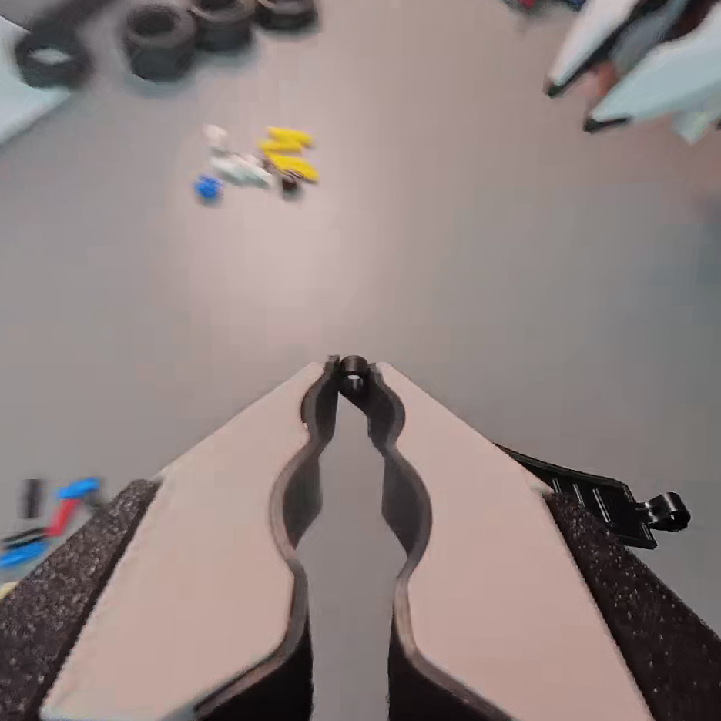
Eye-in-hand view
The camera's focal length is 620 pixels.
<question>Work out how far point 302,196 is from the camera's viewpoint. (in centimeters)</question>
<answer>34.7</answer>
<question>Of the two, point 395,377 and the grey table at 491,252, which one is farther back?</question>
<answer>grey table at 491,252</answer>
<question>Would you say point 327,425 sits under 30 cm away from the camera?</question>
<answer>Yes.</answer>
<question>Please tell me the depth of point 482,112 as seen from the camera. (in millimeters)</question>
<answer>395</answer>
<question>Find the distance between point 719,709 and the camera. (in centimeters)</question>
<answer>6.2</answer>
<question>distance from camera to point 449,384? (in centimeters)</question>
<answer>28.5</answer>
